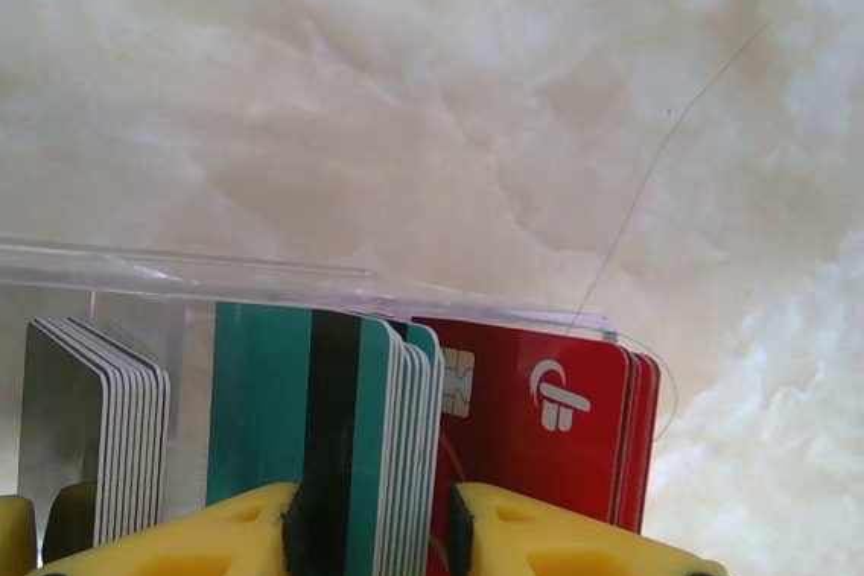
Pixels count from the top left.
In the image, which direction should the red cards at (545, 401) be nudged to increase its distance from the grey cards at (104, 401), right or left?
right
Would moving the gripper rightward in the image take it from the red cards at (545, 401) toward the teal credit cards at (263, 401)?
no
A pointer held at the teal credit cards at (263, 401) should indicate the grey cards at (104, 401). Which way in the image does it aim horizontally, right or left?
left
